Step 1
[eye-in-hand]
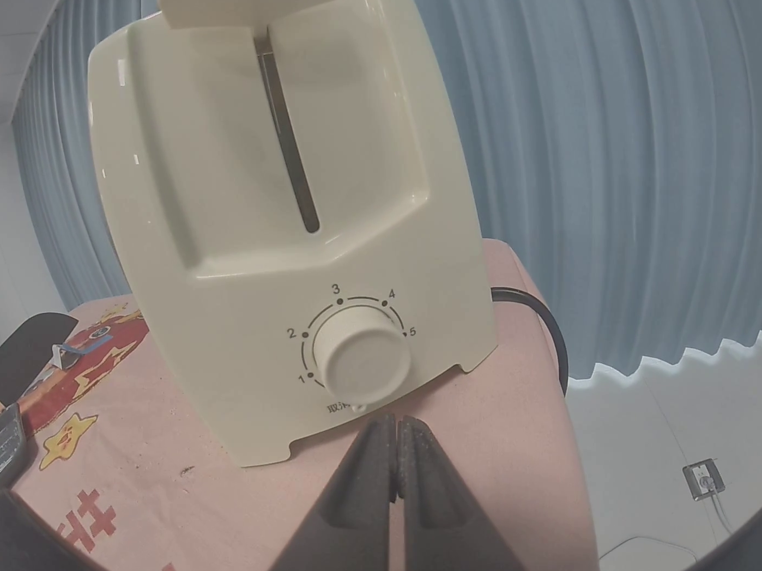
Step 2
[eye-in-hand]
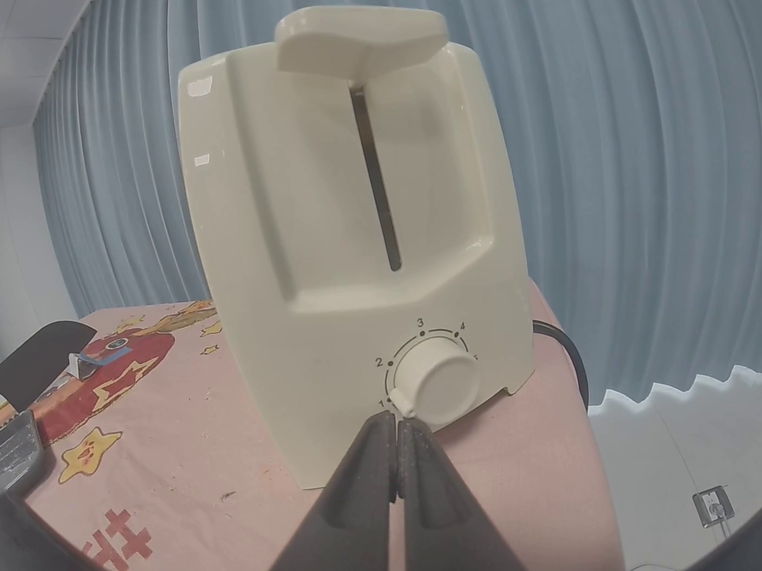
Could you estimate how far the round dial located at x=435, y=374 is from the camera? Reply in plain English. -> The camera is 3.4 inches from the round dial located at x=435, y=374.
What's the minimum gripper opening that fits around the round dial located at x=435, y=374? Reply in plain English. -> Something like 1.2 inches.
